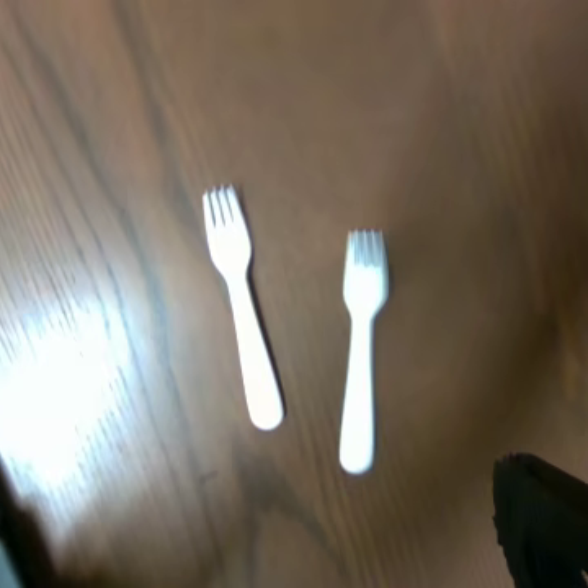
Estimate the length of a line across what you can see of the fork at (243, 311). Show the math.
True span: about 16.9 cm
Edge pixels: (218, 186), (267, 430)
Span in pixels = sqrt((267 - 218)^2 + (430 - 186)^2) = 249 px
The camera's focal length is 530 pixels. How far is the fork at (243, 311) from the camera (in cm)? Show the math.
Distance from the camera = focal length * true span / span in pixels = 530 * 16.9 / 249 = 36.0 cm
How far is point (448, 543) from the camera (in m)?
0.367
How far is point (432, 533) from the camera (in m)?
0.367
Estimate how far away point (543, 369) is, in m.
0.358
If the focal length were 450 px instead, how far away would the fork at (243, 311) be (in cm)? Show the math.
Distance from the camera = focal length * true span / span in pixels = 450 * 16.9 / 249 = 30.5 cm
